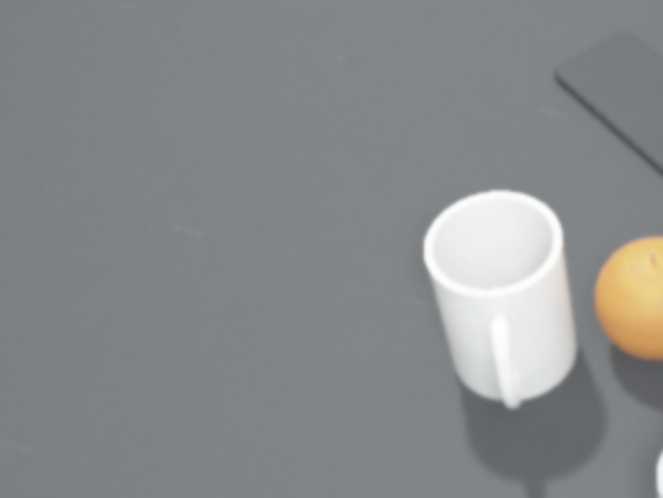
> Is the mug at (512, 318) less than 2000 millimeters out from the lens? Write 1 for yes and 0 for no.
1
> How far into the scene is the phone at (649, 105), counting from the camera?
From the lens, the phone at (649, 105) is about 1062 millimeters away.
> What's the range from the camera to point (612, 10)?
Point (612, 10) is at a depth of 1157 millimeters.
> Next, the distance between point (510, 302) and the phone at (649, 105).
Measured point to point, point (510, 302) and the phone at (649, 105) are 293 millimeters apart.
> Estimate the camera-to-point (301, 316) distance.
The z-distance from the camera to point (301, 316) is 1008 millimeters.
